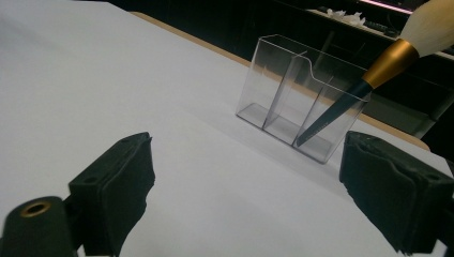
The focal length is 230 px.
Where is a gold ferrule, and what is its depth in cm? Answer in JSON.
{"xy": [399, 56], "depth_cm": 21.7}
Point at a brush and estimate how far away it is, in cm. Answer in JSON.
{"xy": [426, 38], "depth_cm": 20.3}
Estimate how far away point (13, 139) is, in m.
0.187
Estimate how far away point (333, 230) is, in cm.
19.6
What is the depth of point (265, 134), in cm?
29.1
